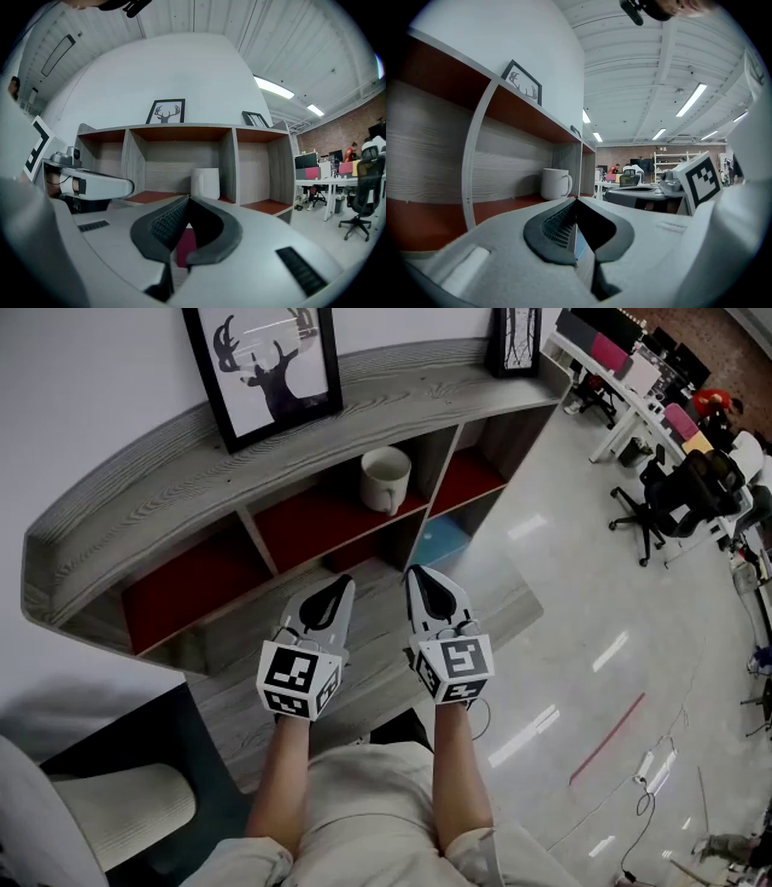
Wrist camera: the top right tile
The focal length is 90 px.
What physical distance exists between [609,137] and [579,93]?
4002mm

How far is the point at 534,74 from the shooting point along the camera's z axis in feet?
0.892

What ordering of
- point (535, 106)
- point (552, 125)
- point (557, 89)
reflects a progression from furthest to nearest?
point (557, 89) → point (552, 125) → point (535, 106)

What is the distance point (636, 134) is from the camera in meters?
3.953

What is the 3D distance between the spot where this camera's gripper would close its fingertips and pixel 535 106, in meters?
0.165

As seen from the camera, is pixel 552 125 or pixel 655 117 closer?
pixel 552 125

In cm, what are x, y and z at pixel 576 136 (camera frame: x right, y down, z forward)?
(-0.4, -5.7, 30.9)

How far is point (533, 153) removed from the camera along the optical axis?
29.7 cm

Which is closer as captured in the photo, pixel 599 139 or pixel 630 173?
pixel 630 173

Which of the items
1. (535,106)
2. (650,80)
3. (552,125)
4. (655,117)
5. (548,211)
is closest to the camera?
(548,211)

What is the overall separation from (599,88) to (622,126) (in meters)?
2.085

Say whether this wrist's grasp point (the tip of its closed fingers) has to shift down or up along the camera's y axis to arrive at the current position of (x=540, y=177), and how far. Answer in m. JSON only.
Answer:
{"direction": "down", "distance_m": 0.041}

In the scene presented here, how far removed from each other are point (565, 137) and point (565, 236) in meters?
0.269

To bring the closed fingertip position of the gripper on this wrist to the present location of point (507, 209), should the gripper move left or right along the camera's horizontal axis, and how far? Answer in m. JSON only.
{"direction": "left", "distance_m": 0.159}

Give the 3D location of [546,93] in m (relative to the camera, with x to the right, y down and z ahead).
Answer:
(-0.136, -0.257, 0.346)

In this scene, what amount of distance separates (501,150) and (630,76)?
2.309 metres

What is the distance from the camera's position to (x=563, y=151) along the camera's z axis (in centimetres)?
37.2

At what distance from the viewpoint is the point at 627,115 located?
2654mm

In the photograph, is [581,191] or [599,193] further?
[599,193]

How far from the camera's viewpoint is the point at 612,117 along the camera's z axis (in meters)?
2.907

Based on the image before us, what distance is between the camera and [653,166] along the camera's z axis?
12.470 ft

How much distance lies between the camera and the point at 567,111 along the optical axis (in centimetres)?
52.1

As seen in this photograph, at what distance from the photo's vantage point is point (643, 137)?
12.470 feet

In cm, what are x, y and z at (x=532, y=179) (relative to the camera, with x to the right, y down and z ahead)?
(-15.5, 9.3, 28.7)

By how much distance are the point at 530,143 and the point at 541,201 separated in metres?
0.186

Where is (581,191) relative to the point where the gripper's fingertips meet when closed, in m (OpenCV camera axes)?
(0.012, 0.199, 0.450)

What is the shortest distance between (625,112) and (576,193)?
3.051m
